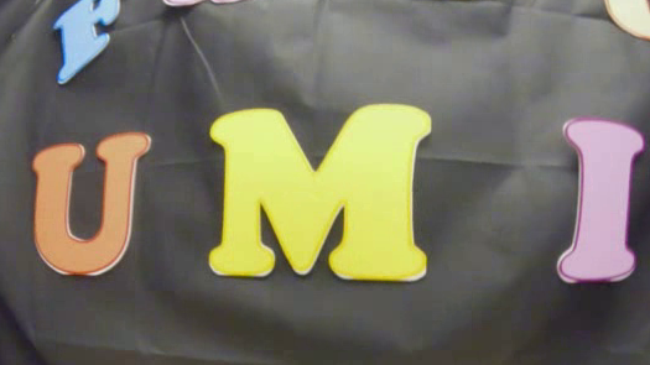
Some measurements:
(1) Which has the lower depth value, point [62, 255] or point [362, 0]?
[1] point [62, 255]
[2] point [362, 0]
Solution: 1
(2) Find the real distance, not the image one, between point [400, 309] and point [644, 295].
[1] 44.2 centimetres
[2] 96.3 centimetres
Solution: 1
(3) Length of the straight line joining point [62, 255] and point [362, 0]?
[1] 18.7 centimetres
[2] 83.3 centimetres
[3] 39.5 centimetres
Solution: 2
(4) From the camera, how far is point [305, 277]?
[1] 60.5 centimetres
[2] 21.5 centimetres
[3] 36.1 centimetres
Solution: 1
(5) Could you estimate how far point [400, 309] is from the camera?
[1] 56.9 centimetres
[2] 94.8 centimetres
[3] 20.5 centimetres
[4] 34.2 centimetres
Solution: 1
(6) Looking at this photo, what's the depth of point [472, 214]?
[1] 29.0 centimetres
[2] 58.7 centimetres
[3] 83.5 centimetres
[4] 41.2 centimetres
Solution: 2
